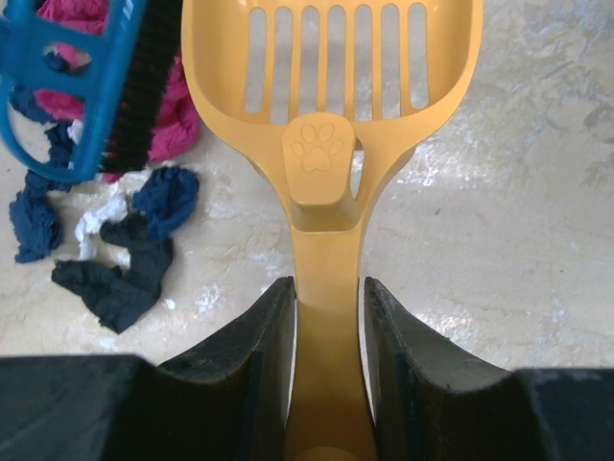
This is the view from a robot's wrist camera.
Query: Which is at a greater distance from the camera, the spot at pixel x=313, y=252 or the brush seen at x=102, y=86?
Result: brush seen at x=102, y=86
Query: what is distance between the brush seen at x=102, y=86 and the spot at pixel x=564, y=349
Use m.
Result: 0.354
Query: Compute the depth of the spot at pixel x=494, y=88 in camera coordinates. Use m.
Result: 0.302
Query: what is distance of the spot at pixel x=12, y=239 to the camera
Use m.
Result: 0.335
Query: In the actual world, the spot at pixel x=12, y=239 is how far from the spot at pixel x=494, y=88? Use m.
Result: 0.386
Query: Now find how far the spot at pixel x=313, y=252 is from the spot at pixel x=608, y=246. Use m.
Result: 0.294
